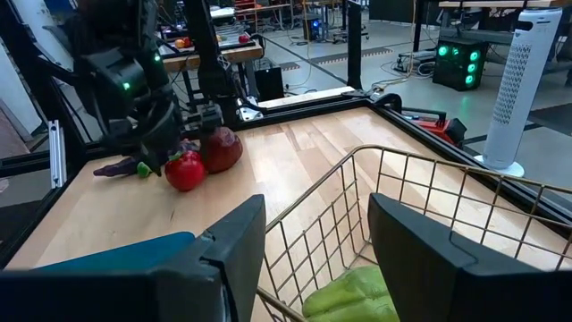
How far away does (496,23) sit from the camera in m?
3.349

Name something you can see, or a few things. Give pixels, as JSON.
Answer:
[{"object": "wire basket", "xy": [427, 186]}]

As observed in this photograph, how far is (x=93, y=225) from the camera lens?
45.4 cm

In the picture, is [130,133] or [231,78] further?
[231,78]

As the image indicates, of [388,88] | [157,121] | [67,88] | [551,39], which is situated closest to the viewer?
[157,121]

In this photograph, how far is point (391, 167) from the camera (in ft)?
1.686

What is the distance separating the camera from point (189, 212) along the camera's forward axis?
0.464 meters

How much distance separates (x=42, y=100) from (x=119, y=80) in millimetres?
419

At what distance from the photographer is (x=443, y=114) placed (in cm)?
162.3

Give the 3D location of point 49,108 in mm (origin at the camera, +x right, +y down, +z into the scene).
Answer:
(-506, -112, 614)

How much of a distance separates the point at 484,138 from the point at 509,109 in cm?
69.2

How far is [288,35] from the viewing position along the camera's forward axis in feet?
15.377

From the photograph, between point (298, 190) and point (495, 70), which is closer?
point (298, 190)

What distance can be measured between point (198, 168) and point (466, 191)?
0.439 metres

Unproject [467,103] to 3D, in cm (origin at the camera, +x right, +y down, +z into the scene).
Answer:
(179.6, -57.3, 284.6)

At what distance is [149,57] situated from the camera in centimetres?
38.3

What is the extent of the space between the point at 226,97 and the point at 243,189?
11.04 inches

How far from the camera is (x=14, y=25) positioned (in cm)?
54.5
